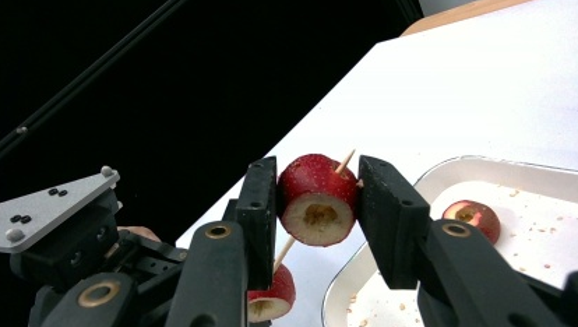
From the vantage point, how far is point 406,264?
0.08m

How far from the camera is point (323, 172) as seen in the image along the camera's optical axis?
98mm

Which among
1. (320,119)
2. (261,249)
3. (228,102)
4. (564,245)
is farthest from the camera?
(228,102)

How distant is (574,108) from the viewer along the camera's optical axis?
0.20 m

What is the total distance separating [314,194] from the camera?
0.09m

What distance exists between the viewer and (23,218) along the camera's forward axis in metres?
0.15

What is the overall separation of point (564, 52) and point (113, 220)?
1.169 feet

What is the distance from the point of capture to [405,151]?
28.6 centimetres

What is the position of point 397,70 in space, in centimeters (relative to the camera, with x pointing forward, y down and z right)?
(43.4, -13.3, 15.6)

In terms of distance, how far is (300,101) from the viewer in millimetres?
1411

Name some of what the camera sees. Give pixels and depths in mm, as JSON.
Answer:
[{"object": "shallow metal tray", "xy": [373, 296], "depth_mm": 194}]

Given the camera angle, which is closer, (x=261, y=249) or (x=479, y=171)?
(x=261, y=249)

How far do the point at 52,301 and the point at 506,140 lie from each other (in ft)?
1.00

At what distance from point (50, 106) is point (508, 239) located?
135.6 cm

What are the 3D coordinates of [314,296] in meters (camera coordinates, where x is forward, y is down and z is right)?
(0.229, 0.101, 0.020)

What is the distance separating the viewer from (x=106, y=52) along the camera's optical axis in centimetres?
110.0

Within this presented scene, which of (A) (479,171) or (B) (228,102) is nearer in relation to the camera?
(A) (479,171)

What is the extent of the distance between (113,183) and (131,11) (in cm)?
117.3
